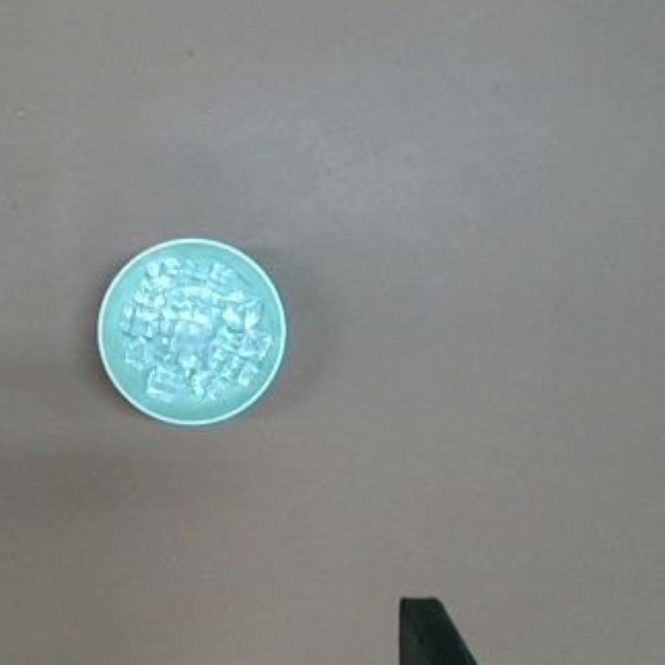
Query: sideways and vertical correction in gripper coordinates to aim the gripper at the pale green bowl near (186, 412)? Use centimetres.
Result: left: 0.8 and down: 5.6
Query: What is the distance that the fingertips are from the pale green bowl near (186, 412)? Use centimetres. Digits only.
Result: 43.1
